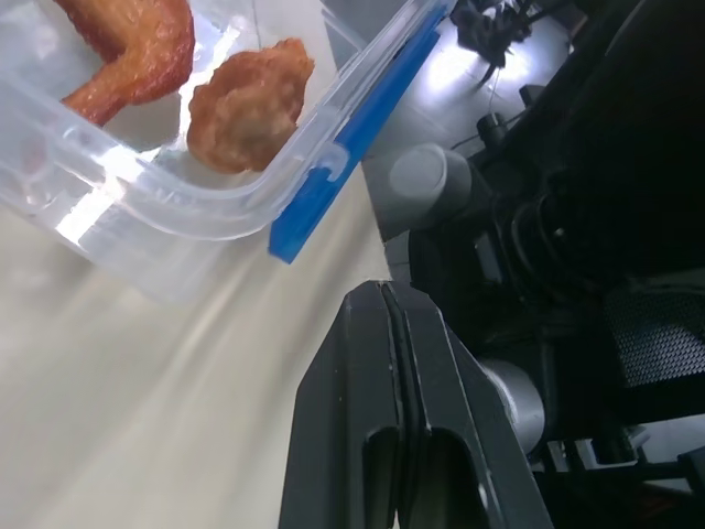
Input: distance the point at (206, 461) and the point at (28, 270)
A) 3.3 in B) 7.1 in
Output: A) 3.3 in
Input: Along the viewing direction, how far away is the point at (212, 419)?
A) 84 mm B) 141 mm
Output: B) 141 mm
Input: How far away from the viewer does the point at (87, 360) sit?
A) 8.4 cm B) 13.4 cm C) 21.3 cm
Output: B) 13.4 cm
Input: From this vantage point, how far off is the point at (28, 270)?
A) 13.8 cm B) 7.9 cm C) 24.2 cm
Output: A) 13.8 cm
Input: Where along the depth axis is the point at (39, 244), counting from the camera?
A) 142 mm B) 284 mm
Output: A) 142 mm
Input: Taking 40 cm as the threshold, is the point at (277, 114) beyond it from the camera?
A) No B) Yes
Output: A) No
